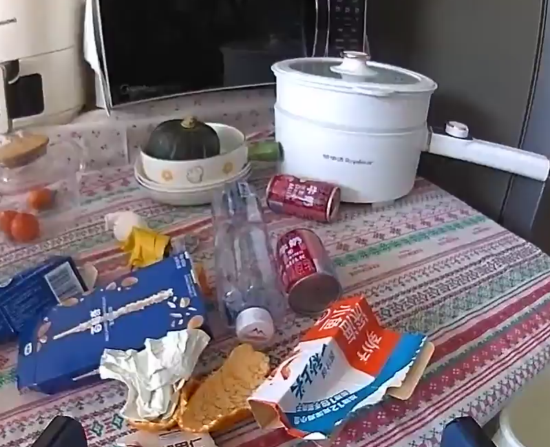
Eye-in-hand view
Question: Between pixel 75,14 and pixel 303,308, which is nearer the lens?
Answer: pixel 303,308

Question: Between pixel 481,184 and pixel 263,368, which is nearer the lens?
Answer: pixel 263,368

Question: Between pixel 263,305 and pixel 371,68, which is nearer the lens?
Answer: pixel 263,305

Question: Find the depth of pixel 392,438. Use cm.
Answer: 28.1 cm

